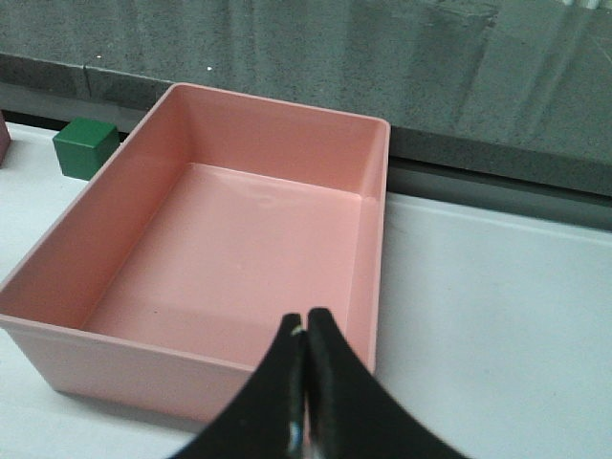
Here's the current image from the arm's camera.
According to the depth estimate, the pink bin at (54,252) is 343 mm from the camera.
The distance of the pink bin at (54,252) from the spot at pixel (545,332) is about 435 mm.
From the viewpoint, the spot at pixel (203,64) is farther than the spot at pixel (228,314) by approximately 151 mm.
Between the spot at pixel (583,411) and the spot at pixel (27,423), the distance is 435 mm.
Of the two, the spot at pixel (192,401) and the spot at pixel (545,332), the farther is the spot at pixel (545,332).
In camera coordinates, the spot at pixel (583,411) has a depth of 398 mm.
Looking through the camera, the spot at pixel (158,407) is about 345 mm away.
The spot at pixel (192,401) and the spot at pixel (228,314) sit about 102 mm from each other.
